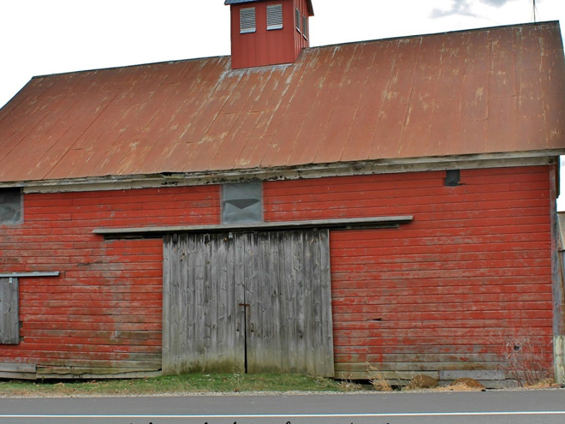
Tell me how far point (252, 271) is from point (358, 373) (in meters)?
2.72

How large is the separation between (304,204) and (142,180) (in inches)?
132

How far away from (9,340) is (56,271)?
1.86m

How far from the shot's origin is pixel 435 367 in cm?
1431

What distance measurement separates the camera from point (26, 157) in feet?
57.4

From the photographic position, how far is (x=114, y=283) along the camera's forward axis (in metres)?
16.0

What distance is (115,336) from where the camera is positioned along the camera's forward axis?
15940 mm

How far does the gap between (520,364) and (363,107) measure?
6062 mm

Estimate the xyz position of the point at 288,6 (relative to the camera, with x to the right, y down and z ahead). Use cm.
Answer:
(14, -536, 2072)

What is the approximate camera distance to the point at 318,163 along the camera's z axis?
1487 cm

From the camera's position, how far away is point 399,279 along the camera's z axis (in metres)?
14.6

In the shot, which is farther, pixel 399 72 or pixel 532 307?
pixel 399 72

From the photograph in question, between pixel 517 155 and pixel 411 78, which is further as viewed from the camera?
pixel 411 78

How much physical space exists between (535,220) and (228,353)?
240 inches

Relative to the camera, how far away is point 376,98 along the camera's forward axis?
17.0 metres

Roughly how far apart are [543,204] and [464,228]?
1.37 meters

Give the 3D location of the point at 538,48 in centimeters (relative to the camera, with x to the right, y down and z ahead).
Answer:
(555, -356, 1760)

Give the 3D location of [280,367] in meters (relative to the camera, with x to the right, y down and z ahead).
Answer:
(-0.04, 2.90, 14.93)

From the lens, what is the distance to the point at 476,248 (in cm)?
1428

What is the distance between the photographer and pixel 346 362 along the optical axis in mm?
14703
